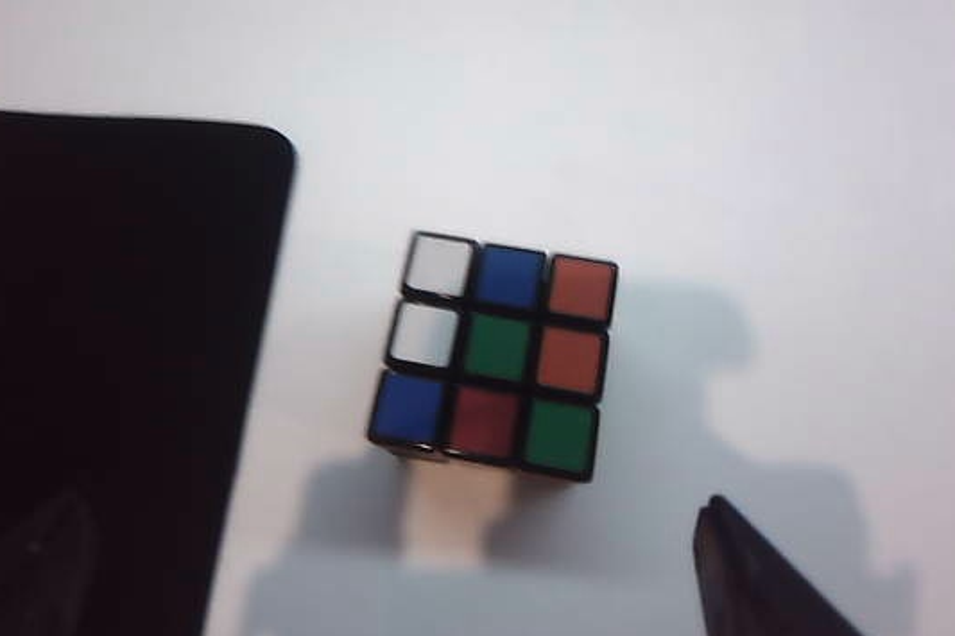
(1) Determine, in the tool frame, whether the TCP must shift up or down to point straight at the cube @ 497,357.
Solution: down
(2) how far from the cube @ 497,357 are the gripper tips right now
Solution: roughly 0.112 metres
